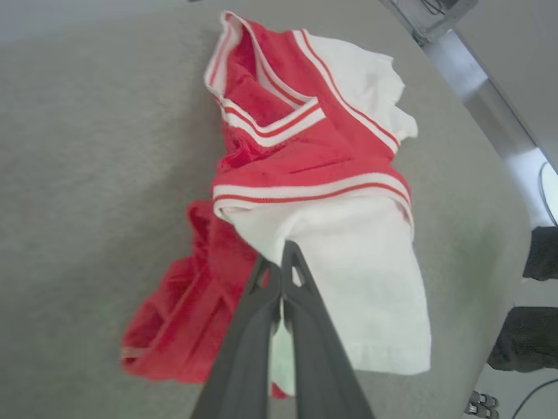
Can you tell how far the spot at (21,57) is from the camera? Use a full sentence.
The camera is separated from the spot at (21,57) by 20 cm.
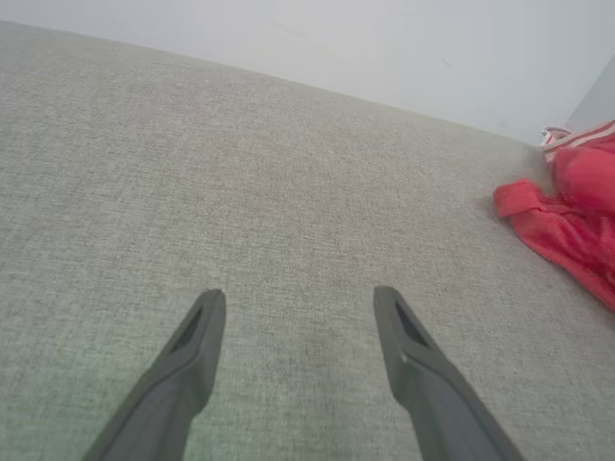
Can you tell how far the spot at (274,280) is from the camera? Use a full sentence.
The camera is separated from the spot at (274,280) by 16 cm.
